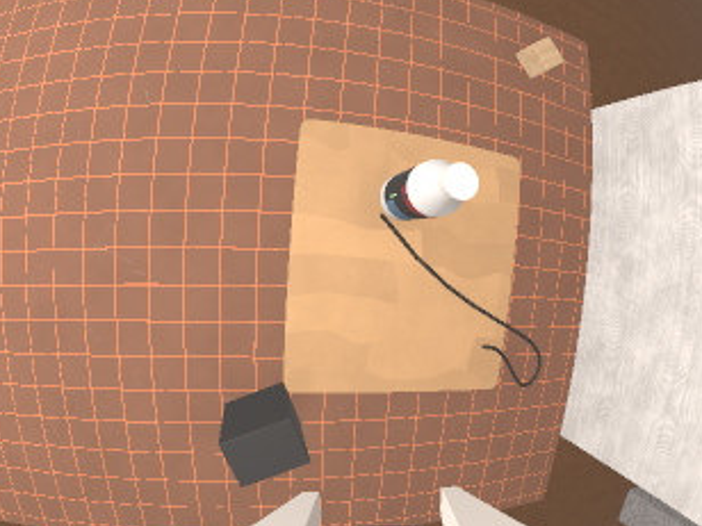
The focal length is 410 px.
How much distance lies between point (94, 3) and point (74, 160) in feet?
0.64

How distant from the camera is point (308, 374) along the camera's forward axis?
43.0 cm

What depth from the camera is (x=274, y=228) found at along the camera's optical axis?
0.42 m

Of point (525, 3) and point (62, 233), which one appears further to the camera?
point (525, 3)

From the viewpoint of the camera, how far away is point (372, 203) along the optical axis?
43.8cm

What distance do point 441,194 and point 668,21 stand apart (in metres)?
2.51

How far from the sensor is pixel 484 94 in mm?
464

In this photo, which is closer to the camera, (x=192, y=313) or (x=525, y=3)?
(x=192, y=313)

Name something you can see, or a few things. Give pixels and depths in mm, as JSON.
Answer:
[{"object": "cube", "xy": [539, 58], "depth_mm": 440}, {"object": "bottle", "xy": [429, 190], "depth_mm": 333}, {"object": "box", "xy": [263, 436], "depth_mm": 323}]

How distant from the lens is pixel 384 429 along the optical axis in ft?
1.49

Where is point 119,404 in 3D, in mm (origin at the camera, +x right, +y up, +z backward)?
(-256, -145, -386)

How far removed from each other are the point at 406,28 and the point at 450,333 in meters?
0.37

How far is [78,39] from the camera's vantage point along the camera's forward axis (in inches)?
14.02

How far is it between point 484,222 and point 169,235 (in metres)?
0.35

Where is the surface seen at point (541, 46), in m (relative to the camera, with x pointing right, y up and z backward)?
(0.231, 0.281, -0.438)

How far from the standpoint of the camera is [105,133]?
373 mm

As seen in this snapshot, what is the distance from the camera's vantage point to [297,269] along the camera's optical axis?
16.66 inches
